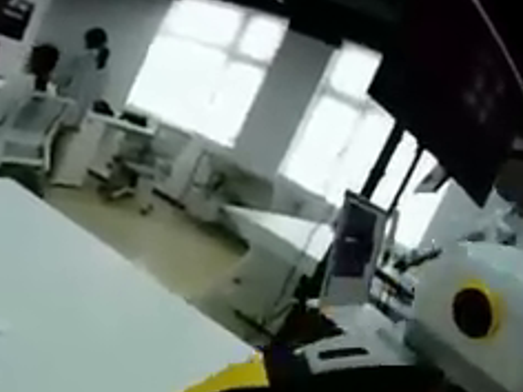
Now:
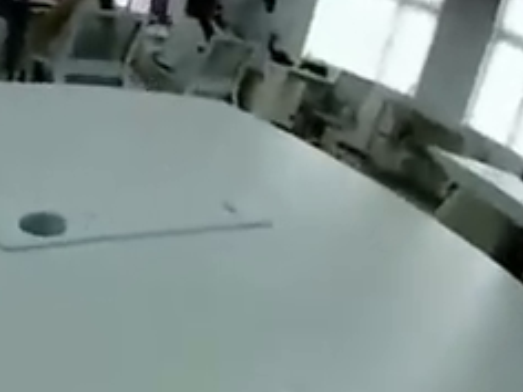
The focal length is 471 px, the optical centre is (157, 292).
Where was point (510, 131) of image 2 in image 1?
[325, 181]
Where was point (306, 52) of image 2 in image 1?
[129, 102]
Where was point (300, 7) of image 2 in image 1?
[130, 59]
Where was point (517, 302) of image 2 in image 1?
hidden
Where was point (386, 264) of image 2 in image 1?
[108, 359]
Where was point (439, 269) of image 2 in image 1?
[168, 356]
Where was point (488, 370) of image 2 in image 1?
out of view
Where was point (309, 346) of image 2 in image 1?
out of view
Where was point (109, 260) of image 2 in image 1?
out of view
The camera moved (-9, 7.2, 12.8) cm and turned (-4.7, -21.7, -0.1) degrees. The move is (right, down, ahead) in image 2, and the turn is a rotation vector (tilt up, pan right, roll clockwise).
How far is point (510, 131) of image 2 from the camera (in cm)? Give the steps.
In image 1: (325, 181)
Lens distortion: too large to triangulate
Depth ≈ 343.4 cm
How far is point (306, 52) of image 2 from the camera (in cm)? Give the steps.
In image 1: (129, 102)
Lens distortion: too large to triangulate
Depth ≈ 500.0 cm
